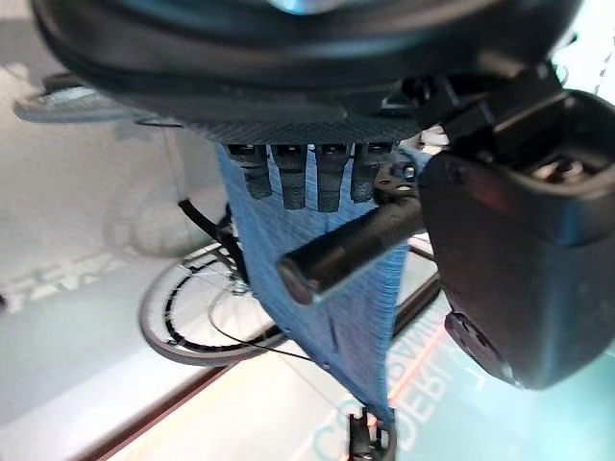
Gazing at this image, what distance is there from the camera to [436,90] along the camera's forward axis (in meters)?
0.054

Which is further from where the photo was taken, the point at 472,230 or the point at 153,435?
the point at 153,435

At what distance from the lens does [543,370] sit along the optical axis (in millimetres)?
62

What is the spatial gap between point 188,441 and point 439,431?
91.8 cm

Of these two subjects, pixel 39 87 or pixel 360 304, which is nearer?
pixel 360 304

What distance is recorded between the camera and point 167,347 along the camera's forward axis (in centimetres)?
66.1

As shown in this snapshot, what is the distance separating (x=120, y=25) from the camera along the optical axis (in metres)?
0.043

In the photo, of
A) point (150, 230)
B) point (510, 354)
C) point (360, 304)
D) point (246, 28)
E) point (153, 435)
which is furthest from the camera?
point (153, 435)

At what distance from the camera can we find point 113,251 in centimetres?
78.7

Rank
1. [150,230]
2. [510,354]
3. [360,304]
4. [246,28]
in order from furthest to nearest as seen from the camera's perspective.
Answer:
[150,230], [360,304], [510,354], [246,28]

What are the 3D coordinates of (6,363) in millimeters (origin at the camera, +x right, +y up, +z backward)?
(-782, -310, -705)

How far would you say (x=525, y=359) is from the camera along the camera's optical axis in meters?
0.064

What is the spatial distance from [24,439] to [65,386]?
18.8cm

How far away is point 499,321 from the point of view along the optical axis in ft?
0.220

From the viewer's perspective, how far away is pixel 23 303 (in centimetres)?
68.6

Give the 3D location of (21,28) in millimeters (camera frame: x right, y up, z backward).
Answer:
(-538, 379, -504)

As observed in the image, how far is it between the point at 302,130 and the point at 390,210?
10.9cm

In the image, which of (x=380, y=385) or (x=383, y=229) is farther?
(x=380, y=385)

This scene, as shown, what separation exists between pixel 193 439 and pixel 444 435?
0.915 meters

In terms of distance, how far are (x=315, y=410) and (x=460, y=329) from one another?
1246mm

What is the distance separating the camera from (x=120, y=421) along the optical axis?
40.14 inches

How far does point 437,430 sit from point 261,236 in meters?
1.062

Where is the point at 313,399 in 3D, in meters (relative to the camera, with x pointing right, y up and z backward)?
(-0.029, -0.654, -1.189)
